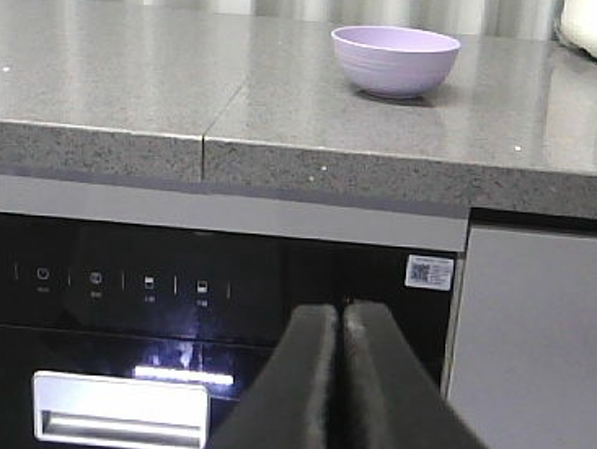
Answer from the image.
Which is closer: the surface at (17,399), the surface at (478,185)?
a: the surface at (478,185)
b: the surface at (17,399)
=> a
Tell which is farther away: the surface at (454,23) or the surface at (87,436).
a: the surface at (454,23)
b: the surface at (87,436)
=> a
Could you estimate how far the surface at (516,234) is from the camera?
a: 678 mm
b: 383 mm
=> a
does the surface at (583,217) exceed 1000 mm in distance from the camera
a: No
b: Yes
=> a
